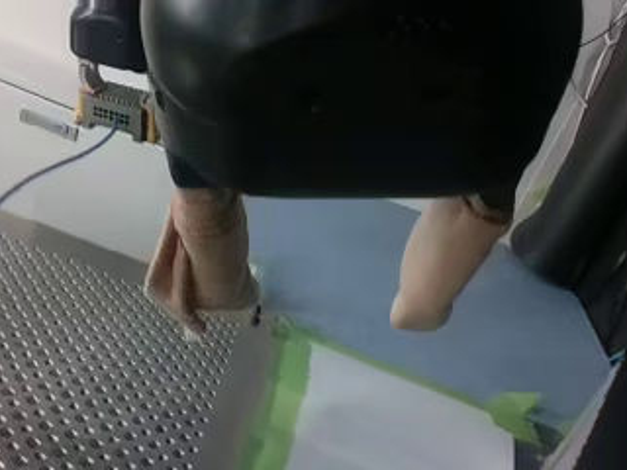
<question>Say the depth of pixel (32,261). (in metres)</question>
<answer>Around 0.636 metres.</answer>
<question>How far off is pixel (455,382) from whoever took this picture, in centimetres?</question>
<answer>Around 78.6 centimetres.</answer>
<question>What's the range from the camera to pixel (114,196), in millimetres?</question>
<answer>Around 1174 millimetres.</answer>
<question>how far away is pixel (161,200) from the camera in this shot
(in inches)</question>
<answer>Around 46.3 inches.</answer>
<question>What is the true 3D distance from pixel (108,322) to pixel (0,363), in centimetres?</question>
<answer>Around 12.4 centimetres.</answer>
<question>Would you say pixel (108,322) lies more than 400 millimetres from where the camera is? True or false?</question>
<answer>True.</answer>
